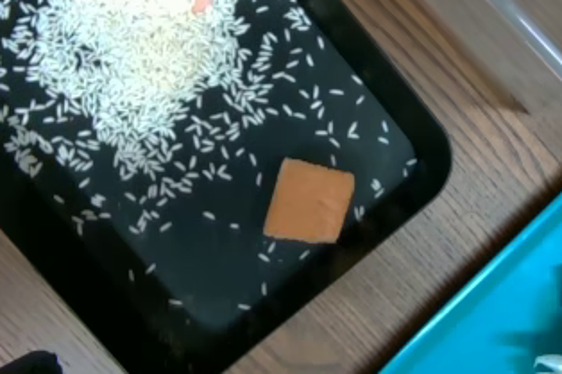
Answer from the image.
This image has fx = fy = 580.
The orange food cube near (315, 187) sits 28.5 centimetres from the camera.
The width of the orange food cube near (315, 187) is 3.7 centimetres.
